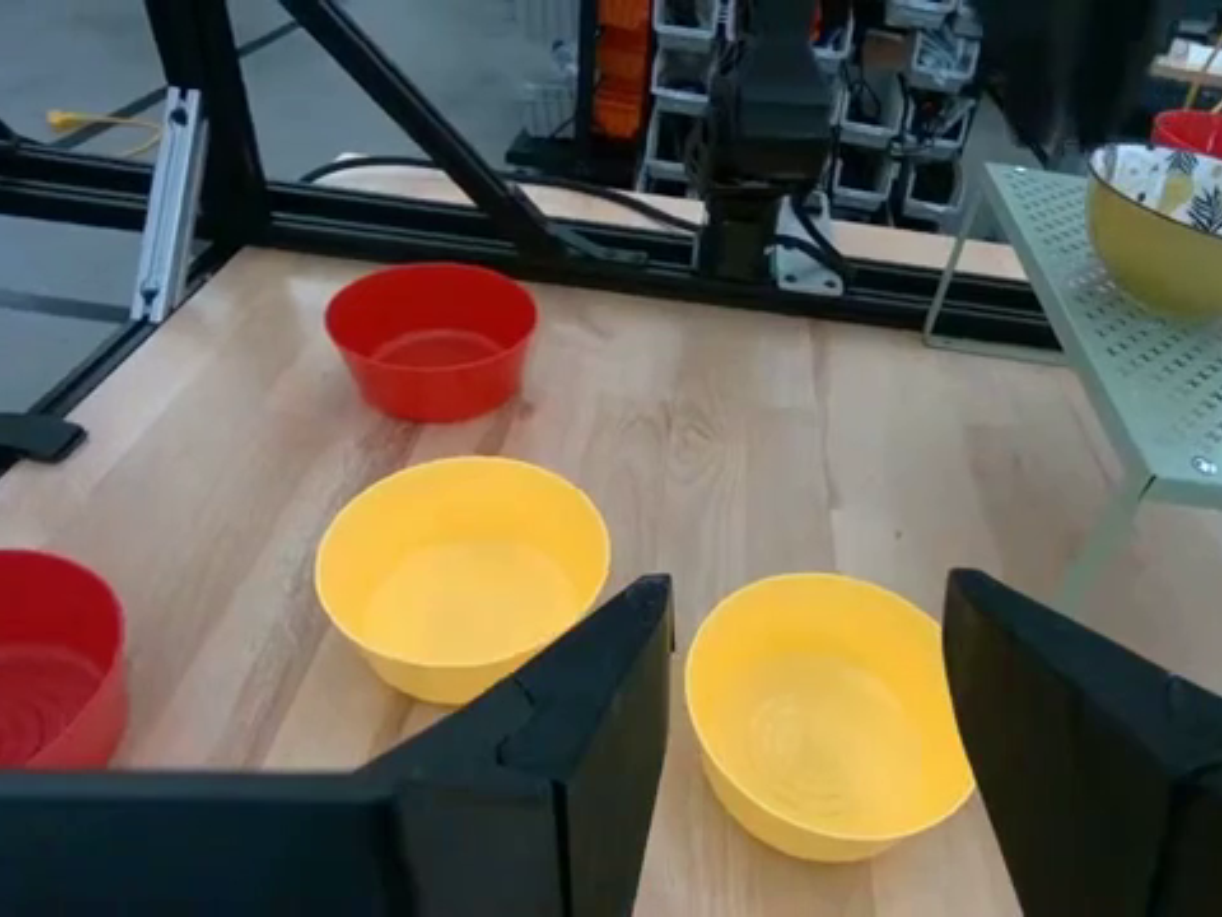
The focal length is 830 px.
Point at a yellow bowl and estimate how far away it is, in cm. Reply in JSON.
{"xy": [467, 548], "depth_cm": 40.1}
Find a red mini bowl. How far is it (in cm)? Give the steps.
Location: (431, 322)
Opposite edges: (334, 342), (528, 342)
Span in pixels = 528 - 334 = 194 px
Physical span ≈ 11.1 cm
Depth = focal length × physical span / span in pixels = 830 × 11.1 / 194 = 47.5 cm
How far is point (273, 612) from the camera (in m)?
0.364
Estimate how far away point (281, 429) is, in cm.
45.4
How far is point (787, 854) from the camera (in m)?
0.313
